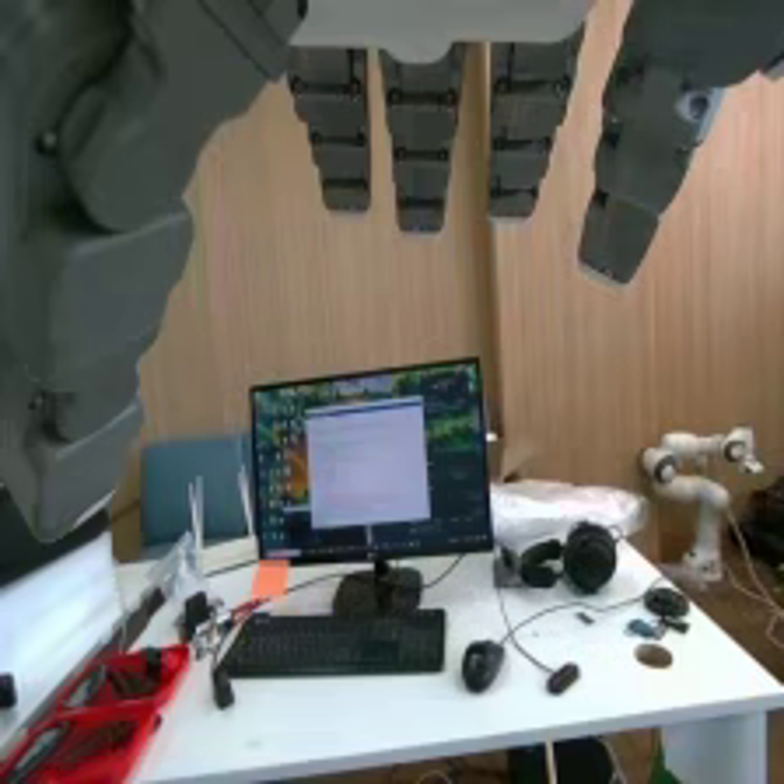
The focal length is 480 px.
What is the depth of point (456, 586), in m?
1.123
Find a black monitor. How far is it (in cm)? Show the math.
Position in the image: (383, 467)
Edges: (257, 487), (484, 472)
Span in the image = √((484 - 257)² + (487 - 472)²) = 227 px
Physical span ≈ 52.9 cm
Distance = focal length × physical span / span in the image = 480 × 52.9 / 227 = 111.9 cm
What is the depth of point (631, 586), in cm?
102.9
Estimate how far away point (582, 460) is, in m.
2.671
